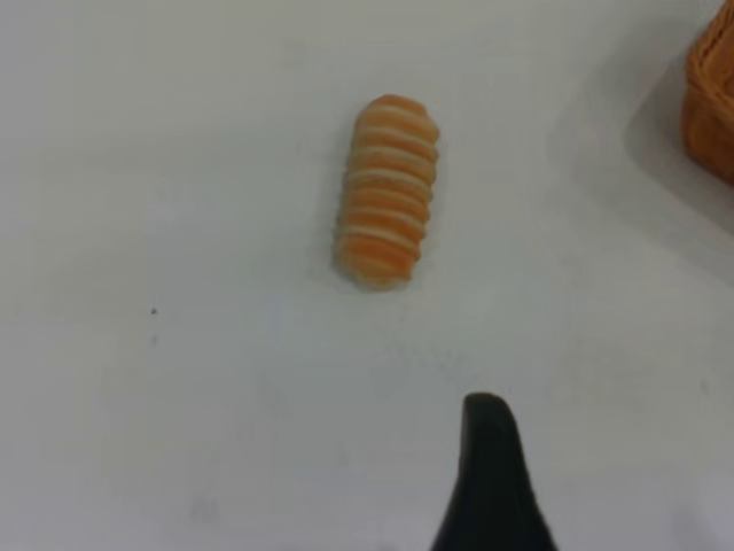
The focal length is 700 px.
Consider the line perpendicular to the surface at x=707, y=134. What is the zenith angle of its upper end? 78 degrees
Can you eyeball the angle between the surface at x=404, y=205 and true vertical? 68 degrees
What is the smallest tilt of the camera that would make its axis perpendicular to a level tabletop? 24 degrees
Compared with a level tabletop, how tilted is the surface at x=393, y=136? 3 degrees
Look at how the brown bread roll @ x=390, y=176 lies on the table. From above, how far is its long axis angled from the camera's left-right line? 82 degrees
